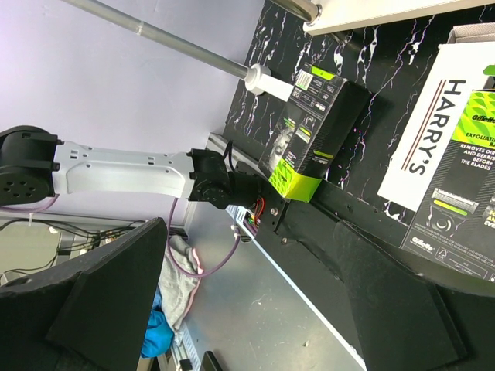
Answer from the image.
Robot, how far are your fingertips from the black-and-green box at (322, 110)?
The fingertips are 29.6 centimeters from the black-and-green box at (322, 110).
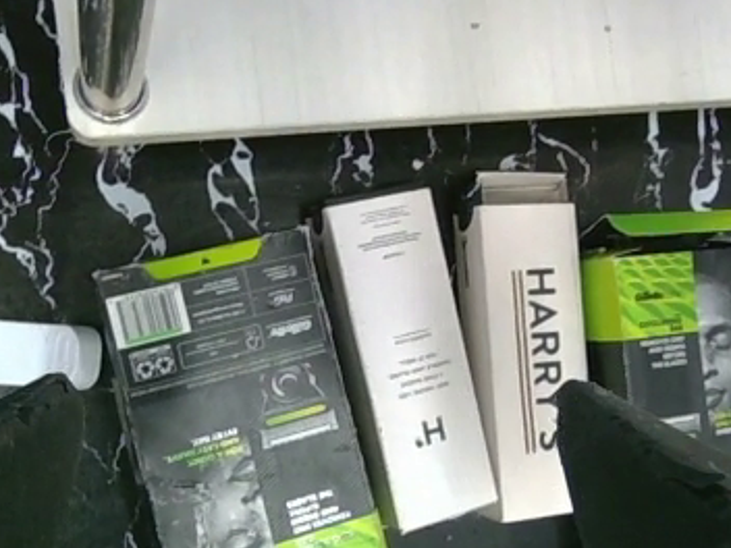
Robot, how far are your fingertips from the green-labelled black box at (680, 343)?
The fingertips are 33.0 centimeters from the green-labelled black box at (680, 343).
